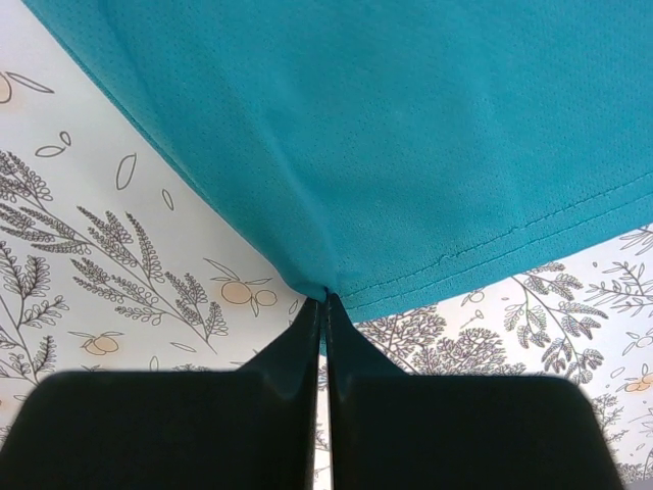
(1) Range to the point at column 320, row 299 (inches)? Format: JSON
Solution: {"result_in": 5.7}
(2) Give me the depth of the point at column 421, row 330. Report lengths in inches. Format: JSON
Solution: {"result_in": 6.6}
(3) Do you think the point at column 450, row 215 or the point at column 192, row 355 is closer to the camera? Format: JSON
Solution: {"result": "point at column 450, row 215"}
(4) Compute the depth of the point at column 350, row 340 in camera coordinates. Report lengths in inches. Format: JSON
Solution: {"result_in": 3.8}
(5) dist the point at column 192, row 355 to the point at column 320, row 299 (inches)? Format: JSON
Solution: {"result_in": 2.5}
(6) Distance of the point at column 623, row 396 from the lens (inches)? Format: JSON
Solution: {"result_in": 8.5}
